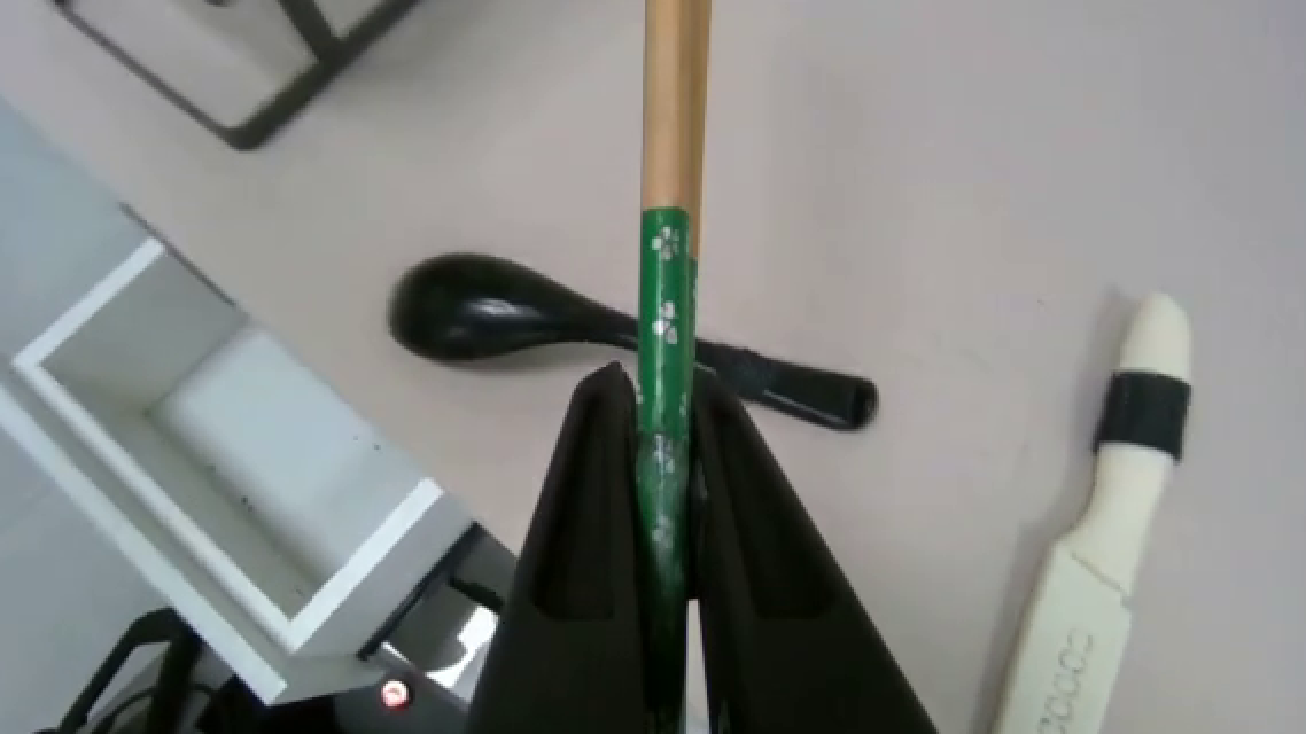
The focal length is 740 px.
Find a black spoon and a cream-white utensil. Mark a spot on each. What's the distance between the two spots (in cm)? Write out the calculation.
Black spoon: pixel (538, 322), depth ≈ 23.0 cm
Cream-white utensil: pixel (1084, 599), depth ≈ 21.7 cm
Difference in the image plane ≈ 18.2 cm
Depth difference = 23.0 - 21.7 = 1.3 cm
Straight-line distance = sqrt(difference in the image plane^2 + depth difference^2) = sqrt(18.2^2 + 1.3^2) = 18.2 cm
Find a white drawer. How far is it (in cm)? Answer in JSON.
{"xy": [216, 459], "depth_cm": 66.9}
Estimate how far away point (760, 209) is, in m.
0.268
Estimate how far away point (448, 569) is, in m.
0.677
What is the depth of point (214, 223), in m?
0.269
